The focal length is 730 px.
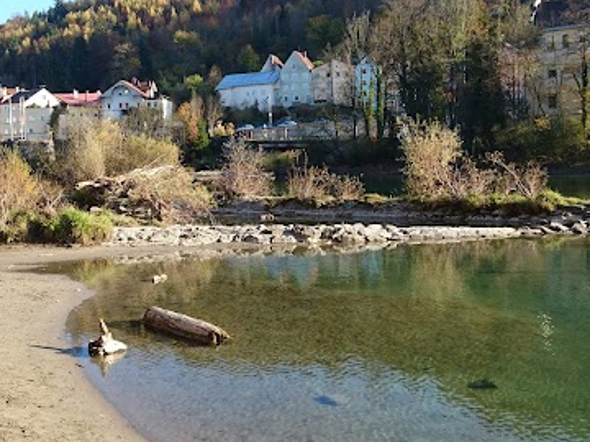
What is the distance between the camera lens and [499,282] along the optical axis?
672 inches

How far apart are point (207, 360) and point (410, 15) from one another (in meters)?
53.8

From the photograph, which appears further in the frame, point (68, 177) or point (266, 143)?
point (266, 143)

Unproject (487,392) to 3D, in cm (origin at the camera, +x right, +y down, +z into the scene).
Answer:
(245, 218, 941)

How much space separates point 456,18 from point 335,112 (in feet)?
50.7

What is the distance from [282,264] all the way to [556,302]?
311 inches

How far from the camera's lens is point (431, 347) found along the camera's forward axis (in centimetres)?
1150

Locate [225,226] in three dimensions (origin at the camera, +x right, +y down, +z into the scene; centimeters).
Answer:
(-272, 22, 2834)

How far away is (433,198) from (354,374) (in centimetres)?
2087

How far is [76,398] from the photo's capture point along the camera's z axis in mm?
8826

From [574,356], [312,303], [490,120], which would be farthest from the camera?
[490,120]

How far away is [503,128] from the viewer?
54.8 meters

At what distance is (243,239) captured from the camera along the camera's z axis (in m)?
25.0

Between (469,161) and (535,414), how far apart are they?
25053mm

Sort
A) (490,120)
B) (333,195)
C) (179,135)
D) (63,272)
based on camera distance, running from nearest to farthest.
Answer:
(63,272), (333,195), (490,120), (179,135)

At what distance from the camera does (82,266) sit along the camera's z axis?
1952cm

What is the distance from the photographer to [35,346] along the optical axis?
36.4ft

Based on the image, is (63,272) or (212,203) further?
(212,203)

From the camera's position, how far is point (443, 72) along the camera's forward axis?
5618 cm

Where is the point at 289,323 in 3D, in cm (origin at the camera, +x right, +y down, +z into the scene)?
(-11, 184, 1320)

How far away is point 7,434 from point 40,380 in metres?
2.05

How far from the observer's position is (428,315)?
545 inches
